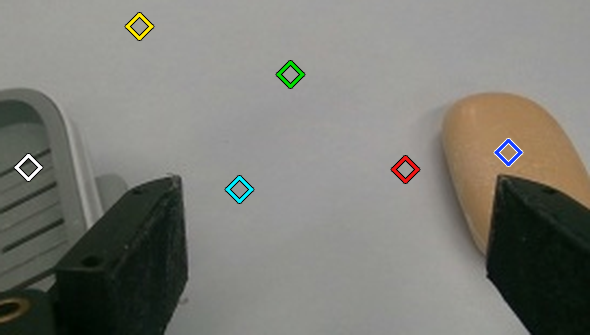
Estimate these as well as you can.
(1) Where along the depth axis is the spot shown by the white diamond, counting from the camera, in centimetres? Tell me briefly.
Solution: That's 17.0 centimetres.
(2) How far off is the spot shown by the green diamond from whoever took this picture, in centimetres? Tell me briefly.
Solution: Around 25.9 centimetres.
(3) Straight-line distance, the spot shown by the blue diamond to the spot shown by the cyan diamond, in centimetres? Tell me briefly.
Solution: Around 11.9 centimetres, point to point.
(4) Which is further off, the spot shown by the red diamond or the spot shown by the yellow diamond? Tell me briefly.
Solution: That's the spot shown by the yellow diamond.
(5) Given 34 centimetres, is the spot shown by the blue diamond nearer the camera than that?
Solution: Yes
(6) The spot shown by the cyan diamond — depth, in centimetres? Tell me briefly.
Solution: Around 21.4 centimetres.
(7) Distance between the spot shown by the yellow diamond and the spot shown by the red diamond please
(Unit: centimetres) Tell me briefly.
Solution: Around 17.7 centimetres.
